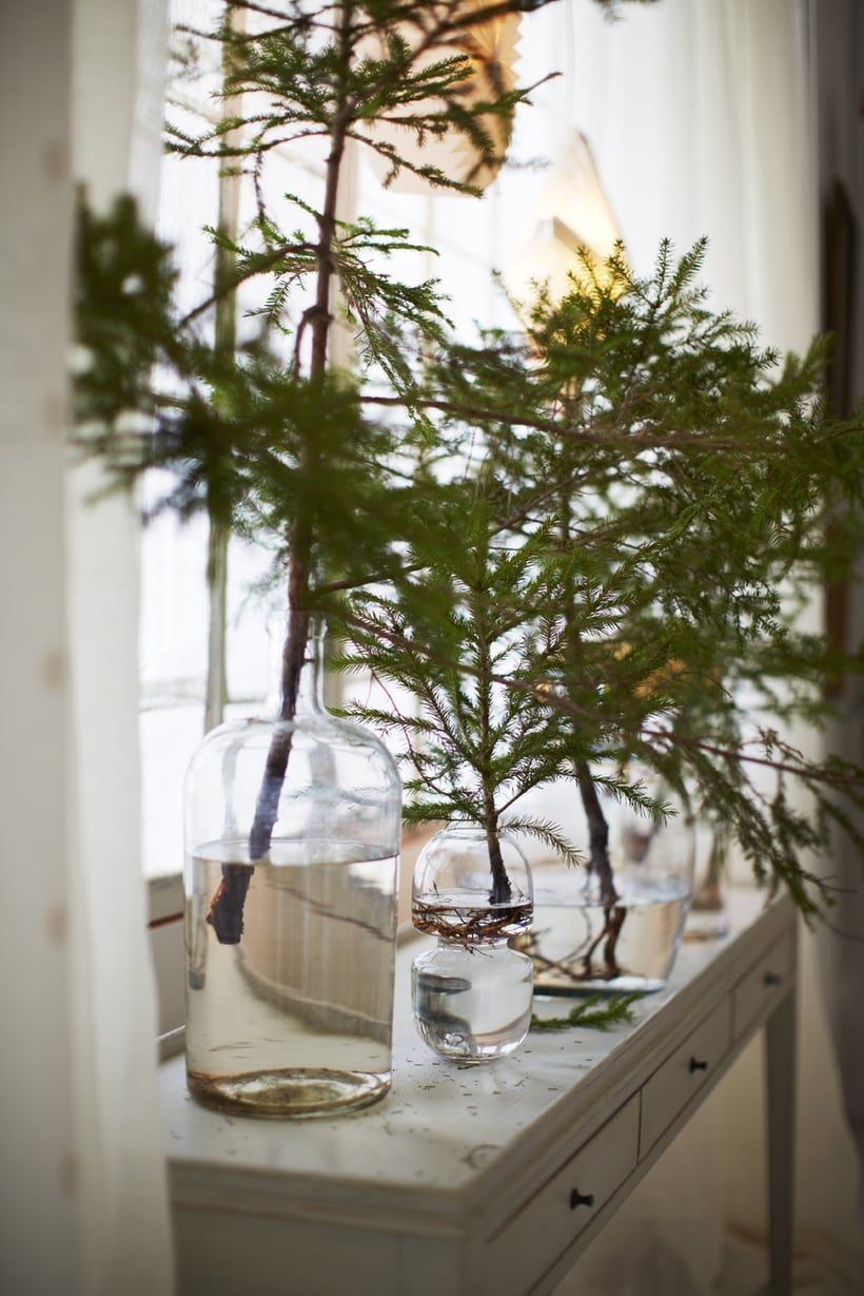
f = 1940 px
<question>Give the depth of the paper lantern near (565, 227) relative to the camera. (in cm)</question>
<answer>238.7 cm</answer>
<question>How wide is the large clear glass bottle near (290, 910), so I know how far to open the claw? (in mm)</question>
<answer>183 mm</answer>
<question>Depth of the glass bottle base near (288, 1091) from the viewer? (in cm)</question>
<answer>173.0 cm</answer>
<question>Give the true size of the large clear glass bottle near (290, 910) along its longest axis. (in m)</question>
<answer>0.440 m</answer>
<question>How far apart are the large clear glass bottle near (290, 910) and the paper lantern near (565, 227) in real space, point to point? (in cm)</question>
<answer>105.7 cm</answer>
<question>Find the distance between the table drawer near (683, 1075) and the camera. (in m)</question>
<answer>2.195 m</answer>
